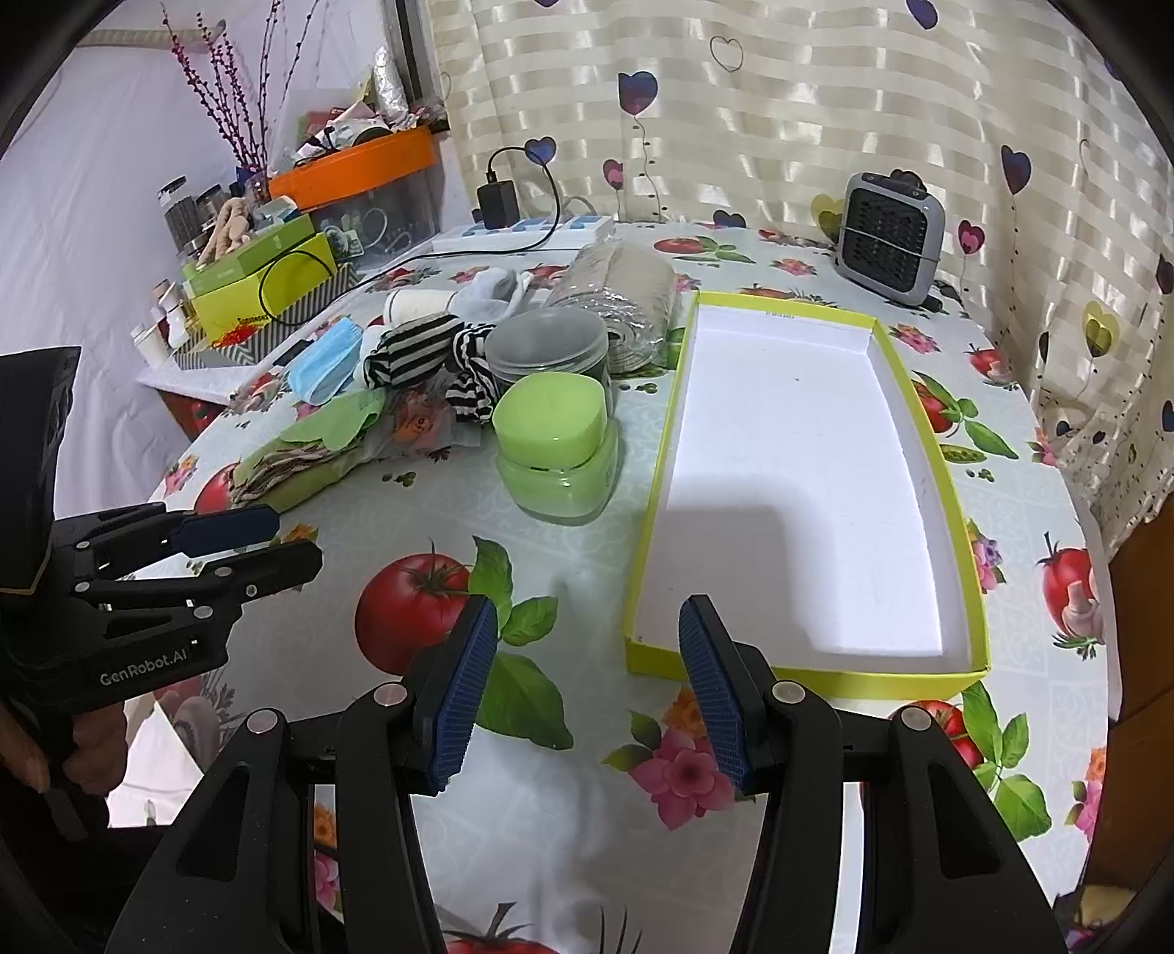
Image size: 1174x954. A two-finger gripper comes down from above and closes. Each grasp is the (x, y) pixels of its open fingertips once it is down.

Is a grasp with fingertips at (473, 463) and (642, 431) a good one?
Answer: Yes

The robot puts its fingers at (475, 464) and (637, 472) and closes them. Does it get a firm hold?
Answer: Yes

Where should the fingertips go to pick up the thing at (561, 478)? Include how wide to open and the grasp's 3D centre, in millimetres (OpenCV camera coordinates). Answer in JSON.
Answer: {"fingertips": [[478, 477], [641, 434]], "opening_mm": 82, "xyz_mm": [-12, -18, 217]}

